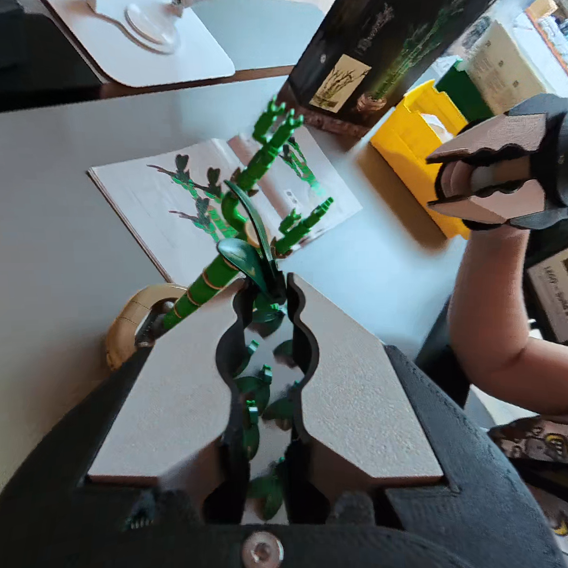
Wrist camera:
Input: How much distance separates the camera from the green bamboo model at <217, 274> in mm?
Output: 202 mm
Input: Which is further off, pixel <233, 403> or pixel <561, 151>?
Output: Pixel <561, 151>
Input: Please compute the straight-line distance between pixel <8, 350> and the green bamboo model at <217, 274>. Report lengths in mm.
Output: 179 mm
Input: From the camera's point of view, is pixel <8, 350> or pixel <411, 9> farther away?
Output: Pixel <411, 9>
Input: Please tell me the depth of pixel <494, 248> as seen from the camera. Report lengths in mm.
Output: 433 mm
Input: Between pixel <348, 159> and pixel <61, 383>, which is nearer the lens?
Output: Pixel <61, 383>
Input: Distance, pixel <561, 151> to pixel <233, 403> in mm?
Output: 319 mm
